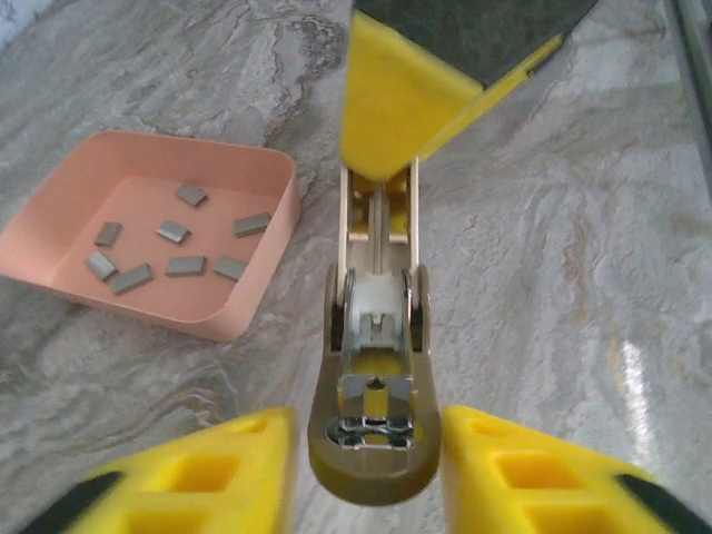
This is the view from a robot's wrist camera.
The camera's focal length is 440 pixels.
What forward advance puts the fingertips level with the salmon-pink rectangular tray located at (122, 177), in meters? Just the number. 0.282
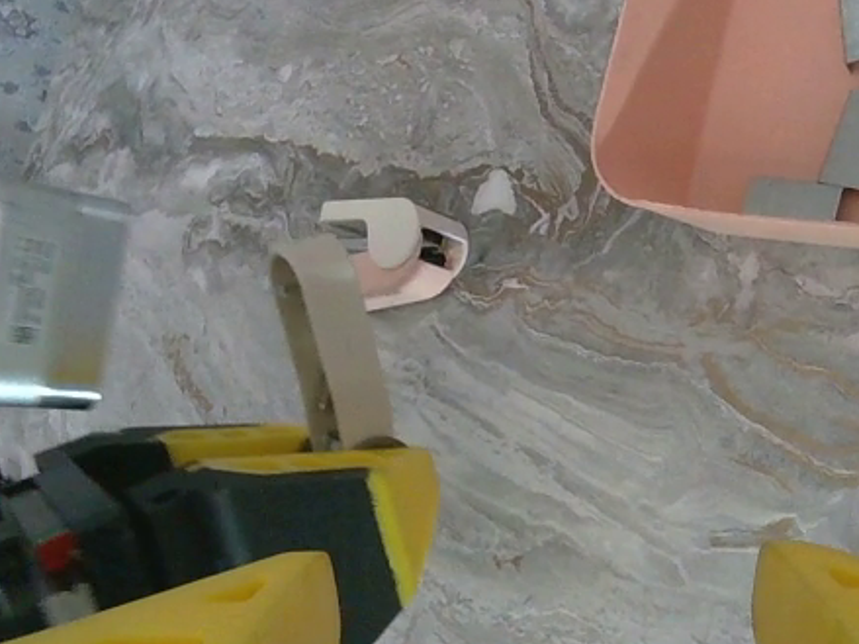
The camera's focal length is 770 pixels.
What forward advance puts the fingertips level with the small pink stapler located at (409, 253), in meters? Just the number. 0.173
